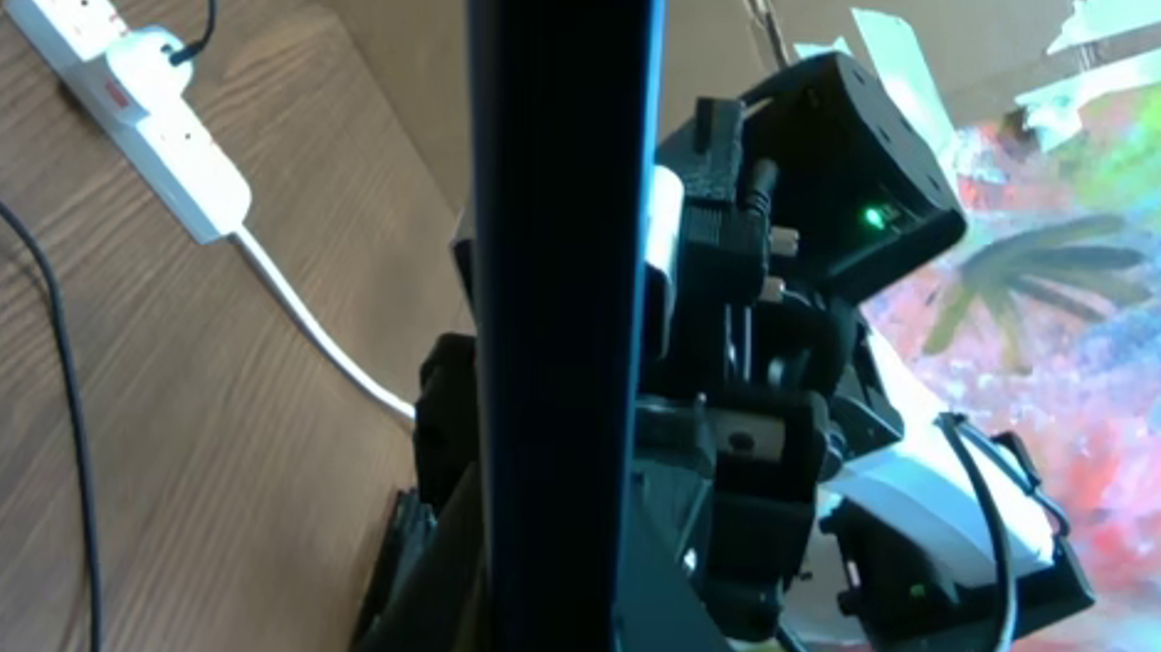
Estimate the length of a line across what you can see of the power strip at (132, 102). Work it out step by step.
Physical size ≈ 6.6 cm
Endpoints: (104, 127), (180, 64)
Size in the image = sqrt((180 - 104)^2 + (127 - 64)^2) = 99 px
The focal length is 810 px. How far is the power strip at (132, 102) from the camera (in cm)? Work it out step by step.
Distance = focal length * physical size / size in the image = 810 * 6.6 / 99 = 54.0 cm
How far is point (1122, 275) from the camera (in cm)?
101.4
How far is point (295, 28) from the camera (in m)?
0.81
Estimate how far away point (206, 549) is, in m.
0.50
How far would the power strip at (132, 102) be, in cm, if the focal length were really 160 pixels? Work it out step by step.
Distance = focal length * physical size / size in the image = 160 * 6.6 / 99 = 10.7 cm
